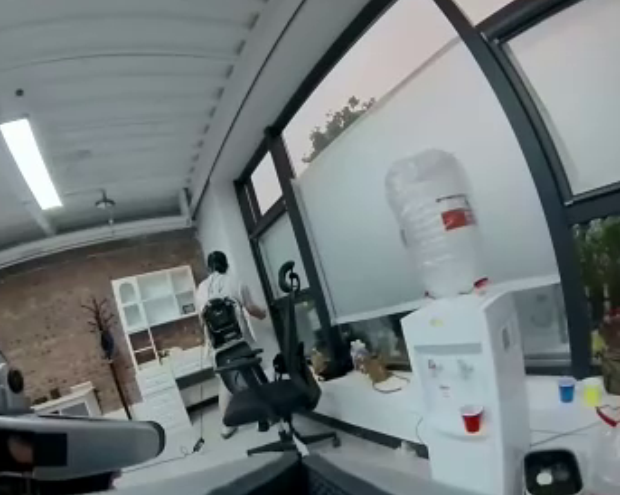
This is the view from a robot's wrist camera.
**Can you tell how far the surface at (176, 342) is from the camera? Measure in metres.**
3.005 m.

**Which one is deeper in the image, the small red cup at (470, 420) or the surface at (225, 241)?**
The surface at (225, 241).

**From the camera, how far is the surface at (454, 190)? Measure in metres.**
0.827 m.

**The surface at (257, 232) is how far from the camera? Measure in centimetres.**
296.5 cm.

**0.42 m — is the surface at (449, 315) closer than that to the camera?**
No.

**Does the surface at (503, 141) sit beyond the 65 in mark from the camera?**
No.

